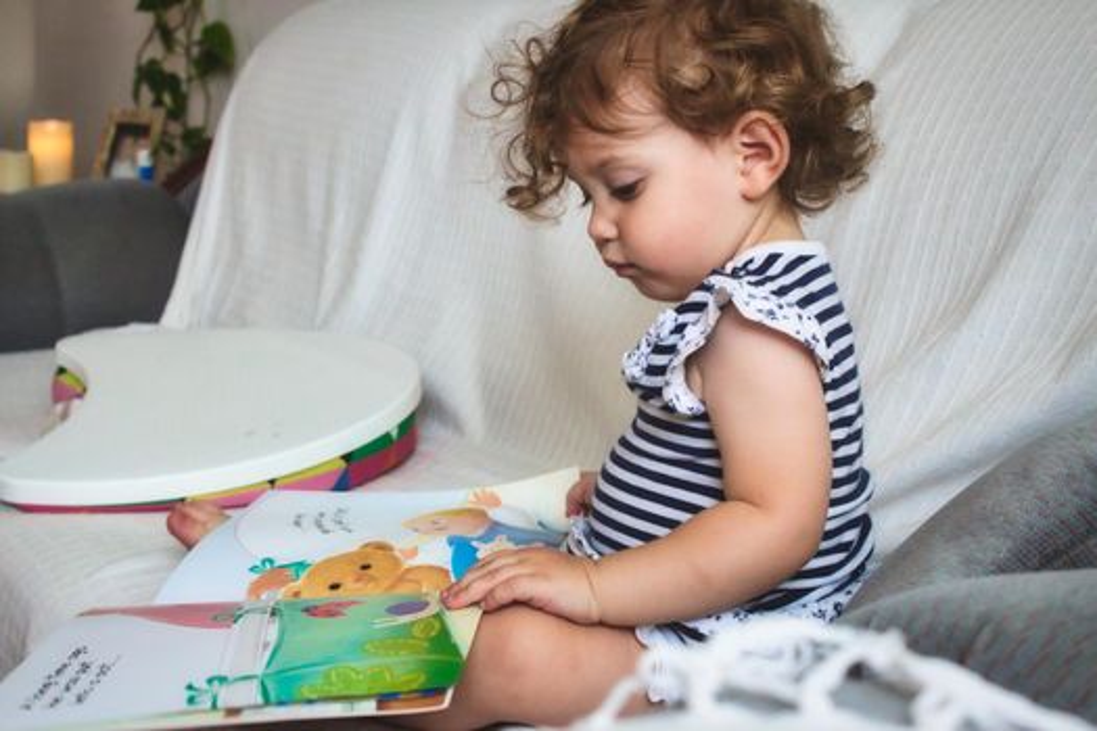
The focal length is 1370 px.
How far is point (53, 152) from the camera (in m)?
3.330
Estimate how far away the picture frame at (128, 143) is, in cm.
329.9
